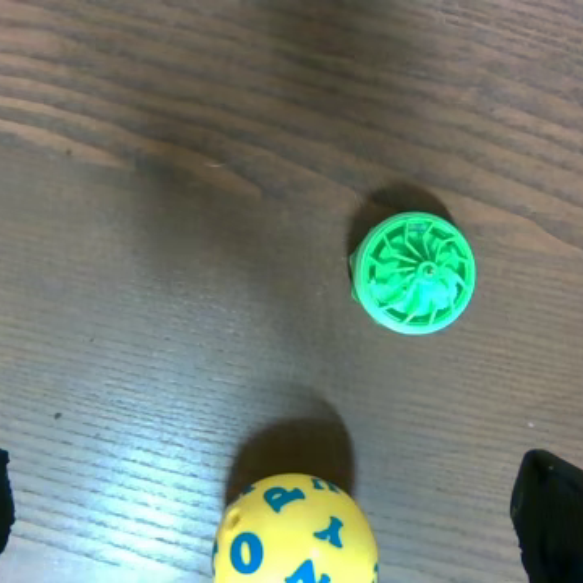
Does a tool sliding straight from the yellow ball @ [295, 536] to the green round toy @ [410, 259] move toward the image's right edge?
Yes.

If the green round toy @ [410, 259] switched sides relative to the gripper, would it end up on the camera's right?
No.

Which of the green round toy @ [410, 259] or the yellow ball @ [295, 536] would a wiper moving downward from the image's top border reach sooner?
The green round toy.

